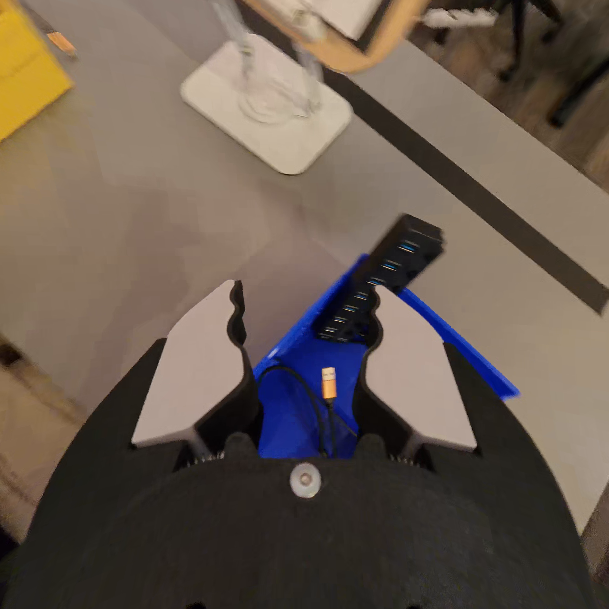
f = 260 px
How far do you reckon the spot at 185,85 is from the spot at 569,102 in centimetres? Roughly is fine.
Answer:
189 centimeters
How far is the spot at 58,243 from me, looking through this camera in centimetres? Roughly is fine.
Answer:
34 centimeters
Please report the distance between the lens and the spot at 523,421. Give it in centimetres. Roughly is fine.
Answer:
36 centimeters
